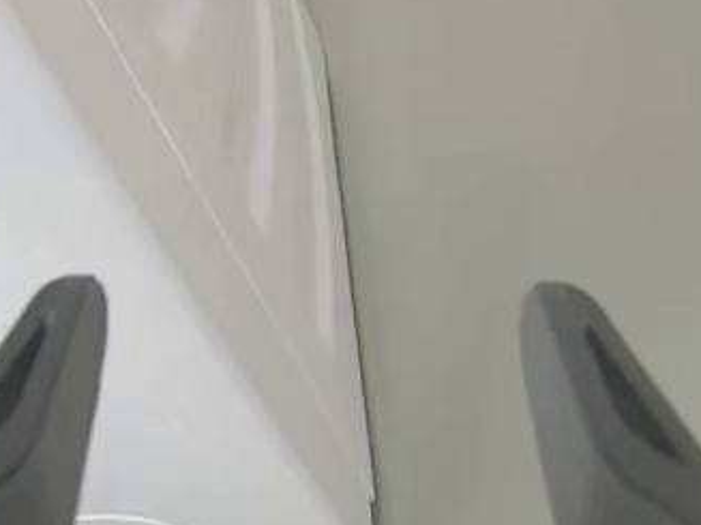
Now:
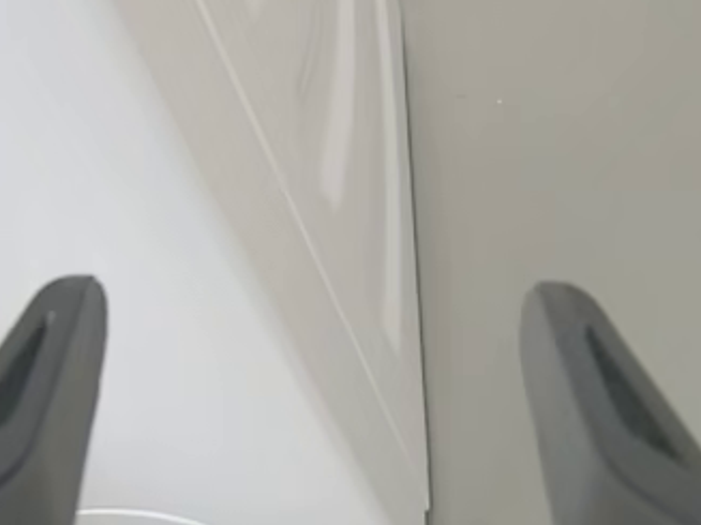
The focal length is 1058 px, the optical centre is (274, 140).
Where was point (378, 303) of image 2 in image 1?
[312, 315]
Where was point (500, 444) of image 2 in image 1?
[436, 437]
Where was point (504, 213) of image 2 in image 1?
[429, 229]
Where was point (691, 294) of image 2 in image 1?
[597, 287]
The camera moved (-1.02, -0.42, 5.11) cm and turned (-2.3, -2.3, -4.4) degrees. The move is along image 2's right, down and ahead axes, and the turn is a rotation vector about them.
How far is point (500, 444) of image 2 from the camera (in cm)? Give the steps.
Same point in image 1: (436, 437)
Lens distortion: small
With the camera's turn undone = (436, 437) rotated by (2.3, 2.3, 4.4) degrees = (456, 407)
Parallax in x = 456 − 500 = -44 px
Pixels from centre = 456 − 274 = 182 px
Depth = (focal length × move right − pixels from centre × move ahead) ÷ parallax = (1058 × (-1.02) − 182 × 5.11) ÷ (-44) = (-1079.16 − 930.02) ÷ (-44) = -2009.18 ÷ (-44) = 45.7 cm
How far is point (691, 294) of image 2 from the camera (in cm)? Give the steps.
Same point in image 1: (597, 287)
Lens distortion: small
With the camera's turn undone = (597, 287) rotated by (2.3, 2.3, 4.4) degrees = (631, 272)
Parallax in x = 631 − 691 = -60 px
Pixels from centre = 631 − 274 = 357 px
Depth = (focal length × move right − pixels from centre × move ahead) ÷ parallax = (1058 × (-1.02) − 357 × 5.11) ÷ (-60) = (-1079.16 − 1824.27) ÷ (-60) = -2903.43 ÷ (-60) = 48.4 cm
